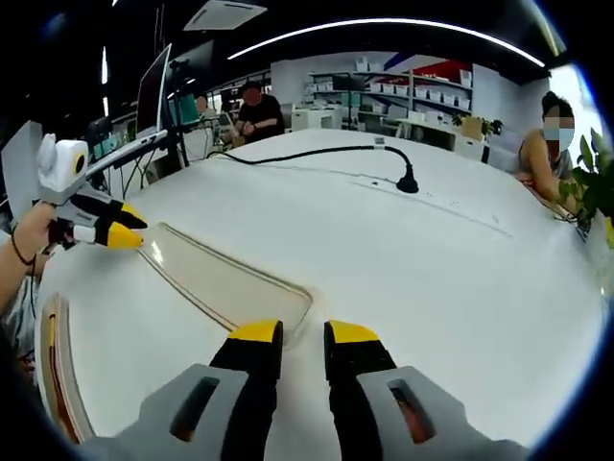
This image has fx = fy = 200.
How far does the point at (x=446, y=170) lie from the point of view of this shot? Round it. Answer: 0.40 m
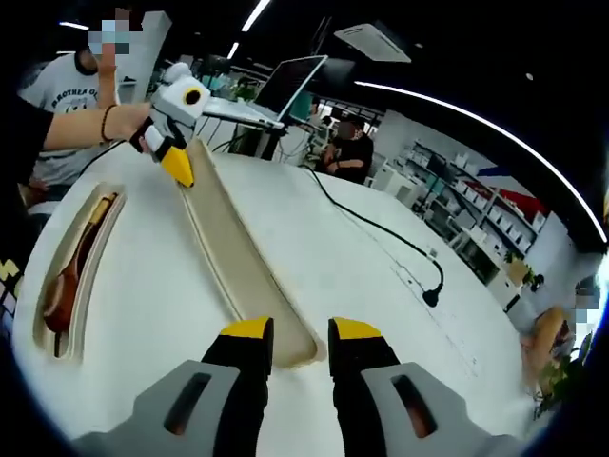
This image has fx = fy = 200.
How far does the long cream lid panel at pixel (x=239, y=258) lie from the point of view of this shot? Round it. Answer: 0.16 m
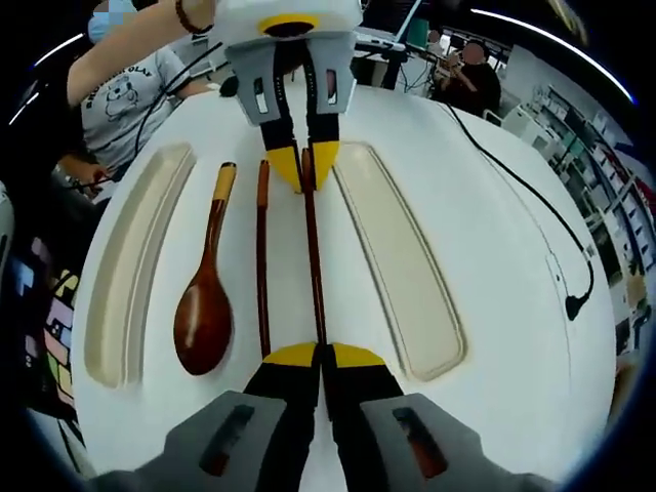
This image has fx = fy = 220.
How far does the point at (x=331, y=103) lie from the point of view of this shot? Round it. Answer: 0.13 m
